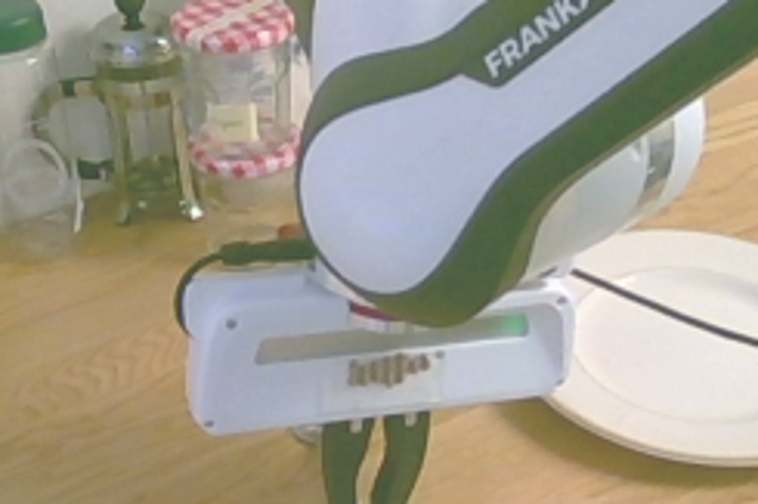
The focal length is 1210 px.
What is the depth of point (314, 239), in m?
0.434
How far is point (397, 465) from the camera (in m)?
0.645
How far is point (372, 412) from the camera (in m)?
0.616
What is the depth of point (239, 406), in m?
0.590
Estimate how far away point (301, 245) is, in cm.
57.5
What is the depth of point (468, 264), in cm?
40.1
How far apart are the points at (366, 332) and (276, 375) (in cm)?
4.8
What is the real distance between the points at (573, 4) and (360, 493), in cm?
35.3
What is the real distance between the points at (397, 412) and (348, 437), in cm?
2.9
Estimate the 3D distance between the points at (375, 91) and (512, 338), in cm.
24.0
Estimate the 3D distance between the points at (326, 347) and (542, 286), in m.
0.110
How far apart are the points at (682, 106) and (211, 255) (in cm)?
26.5
